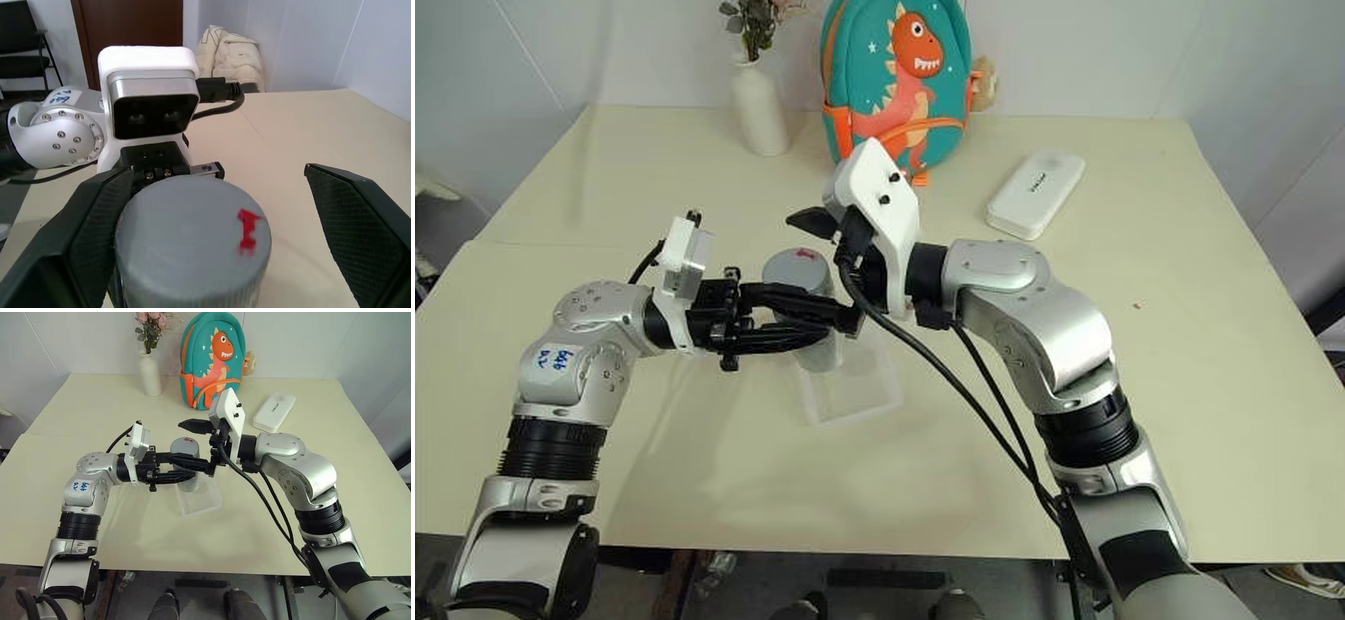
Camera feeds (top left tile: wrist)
lens-to-pixel (225, 238) distance: 7.1 cm
depth reading for the lid located at (193, 243): 7.0 cm
lens-to-pixel (127, 208) distance: 7.9 cm
distance from camera to pixel (10, 247): 29.1 cm
range delta pixel (224, 60) minus pixel (341, 257): 113.2 cm
pixel (136, 64) range from camera: 11.9 cm
camera-to-pixel (199, 191) distance: 8.5 cm
